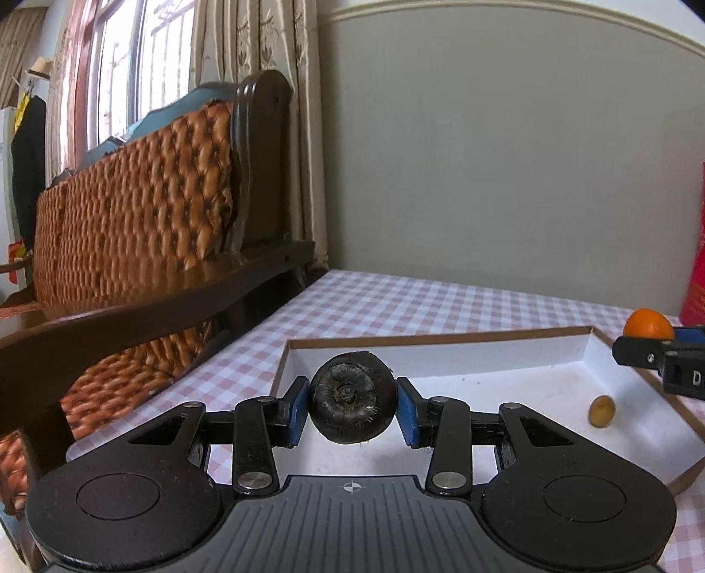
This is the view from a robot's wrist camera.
Question: Check whether the distance from the camera to the small yellow-brown fruit at 602,411 exceeds 3 inches.
Answer: Yes.

Question: What is the distance between the camera and the wooden wicker-backed bench at 145,229? Measure in inches.
Answer: Approximately 23.1 inches.

Question: Please tell me the depth of the white shallow box at 486,353 as seen from the camera. Measure in inches.
Answer: Approximately 11.6 inches.

Question: So how far away from us is the surface at 569,219 in this picture? Measure in inches.
Answer: Approximately 18.7 inches.

Question: Note to self: check how much farther the surface at 219,123 is from the camera than the surface at 118,331. Measure in inches.
Answer: Approximately 9.5 inches.

Question: What's the camera depth reading for the surface at 427,408? Measure in inches.
Answer: Approximately 4.1 inches.

Question: Which sits further from the lens, the surface at 486,116 or the surface at 443,348?
Answer: The surface at 486,116.

Question: Tell me the distance from the camera to the surface at 554,144. Measure in inches.
Answer: Approximately 17.7 inches.

